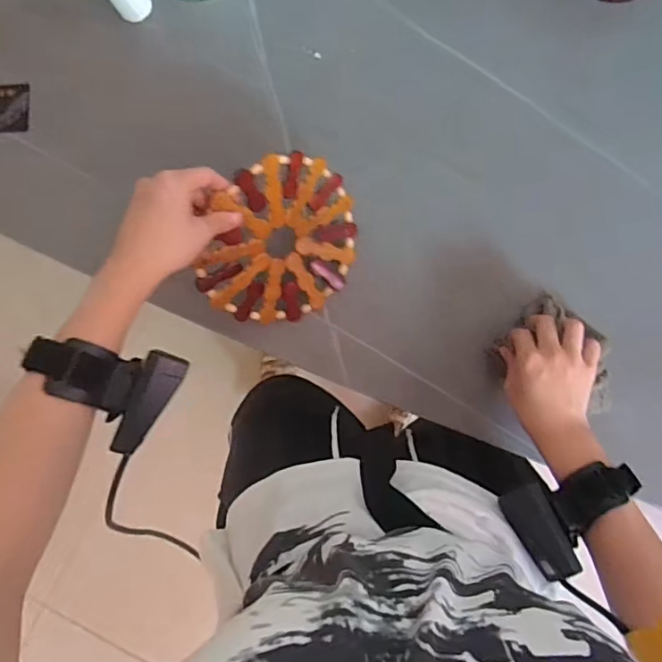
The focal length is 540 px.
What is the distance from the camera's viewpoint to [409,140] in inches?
20.40

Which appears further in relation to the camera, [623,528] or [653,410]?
[653,410]

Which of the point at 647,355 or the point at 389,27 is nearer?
the point at 389,27

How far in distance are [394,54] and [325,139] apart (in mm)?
111

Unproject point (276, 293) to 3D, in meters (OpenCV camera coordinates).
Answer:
(-0.049, -0.038, 0.506)

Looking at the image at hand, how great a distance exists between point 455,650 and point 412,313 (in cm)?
34.4

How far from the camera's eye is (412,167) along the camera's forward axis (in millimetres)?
521

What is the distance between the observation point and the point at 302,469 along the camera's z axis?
461 mm

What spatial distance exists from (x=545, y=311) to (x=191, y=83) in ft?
1.430

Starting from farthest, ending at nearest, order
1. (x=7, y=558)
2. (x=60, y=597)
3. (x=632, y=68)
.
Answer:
1. (x=60, y=597)
2. (x=632, y=68)
3. (x=7, y=558)

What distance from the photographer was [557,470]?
0.433m

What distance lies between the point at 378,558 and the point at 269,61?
1.598 ft

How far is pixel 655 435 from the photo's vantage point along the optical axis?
0.756 metres

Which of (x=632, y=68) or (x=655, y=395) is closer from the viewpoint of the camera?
(x=632, y=68)

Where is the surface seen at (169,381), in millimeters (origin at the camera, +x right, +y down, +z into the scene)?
(-111, 32, 388)

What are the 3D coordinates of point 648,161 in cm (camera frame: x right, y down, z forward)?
(39.5, -21.3, 62.7)

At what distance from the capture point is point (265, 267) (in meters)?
0.483

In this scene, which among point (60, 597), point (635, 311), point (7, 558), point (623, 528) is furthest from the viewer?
point (60, 597)

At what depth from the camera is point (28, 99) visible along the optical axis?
0.570m

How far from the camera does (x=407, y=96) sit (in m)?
0.519

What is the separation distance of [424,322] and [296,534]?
0.234 metres

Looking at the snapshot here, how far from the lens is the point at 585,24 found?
24.67 inches

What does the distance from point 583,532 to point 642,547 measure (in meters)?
0.040
